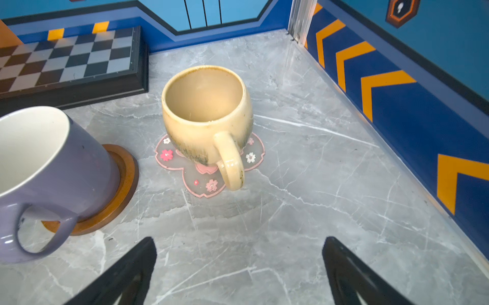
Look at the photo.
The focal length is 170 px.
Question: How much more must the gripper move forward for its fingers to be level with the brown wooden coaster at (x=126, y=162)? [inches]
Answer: ~5.3 inches

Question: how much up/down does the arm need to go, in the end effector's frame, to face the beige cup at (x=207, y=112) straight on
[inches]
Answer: up 0.8 inches

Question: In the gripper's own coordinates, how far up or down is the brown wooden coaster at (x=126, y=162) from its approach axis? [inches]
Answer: down 1.2 inches

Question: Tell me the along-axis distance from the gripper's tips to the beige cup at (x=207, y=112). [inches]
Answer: ~7.0 inches

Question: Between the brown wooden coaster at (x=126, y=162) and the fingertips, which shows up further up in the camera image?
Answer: the brown wooden coaster at (x=126, y=162)

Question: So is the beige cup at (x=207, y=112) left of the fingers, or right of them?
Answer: left

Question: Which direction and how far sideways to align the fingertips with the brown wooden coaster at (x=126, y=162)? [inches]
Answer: left 5.7 inches

